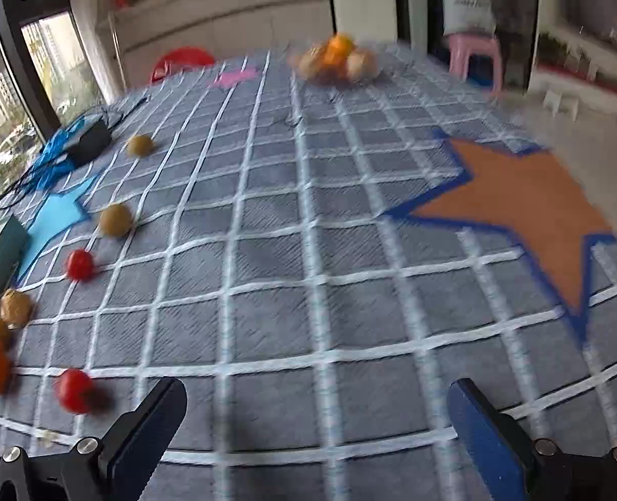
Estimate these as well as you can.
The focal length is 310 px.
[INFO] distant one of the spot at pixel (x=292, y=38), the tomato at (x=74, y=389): the spot at pixel (x=292, y=38)
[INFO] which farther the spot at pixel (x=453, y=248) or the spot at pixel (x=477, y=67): the spot at pixel (x=477, y=67)
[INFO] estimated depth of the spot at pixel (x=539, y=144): 20.8cm
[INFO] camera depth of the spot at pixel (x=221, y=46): 125.9cm
